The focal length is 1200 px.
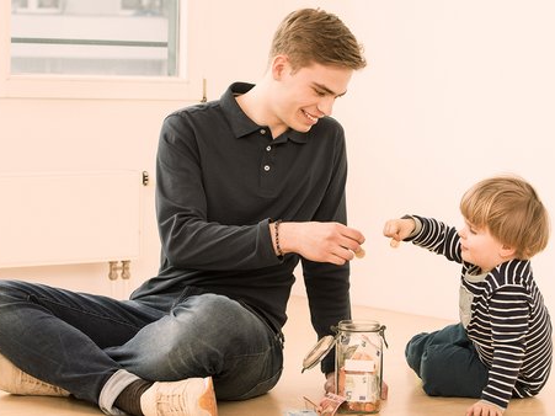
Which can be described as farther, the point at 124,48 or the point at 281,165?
the point at 124,48

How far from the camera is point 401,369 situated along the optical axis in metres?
2.73

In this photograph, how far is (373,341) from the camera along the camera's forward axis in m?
2.24

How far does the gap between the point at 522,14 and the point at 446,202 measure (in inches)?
23.1

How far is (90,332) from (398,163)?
5.04 feet

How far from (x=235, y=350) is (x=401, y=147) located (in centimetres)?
154

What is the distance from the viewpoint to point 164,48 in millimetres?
3782

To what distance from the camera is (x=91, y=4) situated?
11.9ft

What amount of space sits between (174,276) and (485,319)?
0.62 meters

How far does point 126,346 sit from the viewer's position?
7.54 ft

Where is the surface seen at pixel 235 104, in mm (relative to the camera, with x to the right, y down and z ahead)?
(-83, -206, 2373)

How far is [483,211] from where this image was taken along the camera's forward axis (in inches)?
91.0

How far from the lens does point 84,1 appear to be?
362 centimetres

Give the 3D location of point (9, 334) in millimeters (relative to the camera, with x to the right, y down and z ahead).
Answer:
(-502, 236, 2240)

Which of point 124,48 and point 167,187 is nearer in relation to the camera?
point 167,187

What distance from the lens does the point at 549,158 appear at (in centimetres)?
327

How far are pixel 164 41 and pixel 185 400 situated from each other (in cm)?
188

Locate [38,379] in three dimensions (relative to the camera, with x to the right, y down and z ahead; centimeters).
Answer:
(-46, 33, 230)

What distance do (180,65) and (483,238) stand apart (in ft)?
5.54

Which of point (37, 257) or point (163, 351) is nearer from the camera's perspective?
point (163, 351)

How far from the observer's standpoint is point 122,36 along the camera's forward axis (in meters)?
3.70
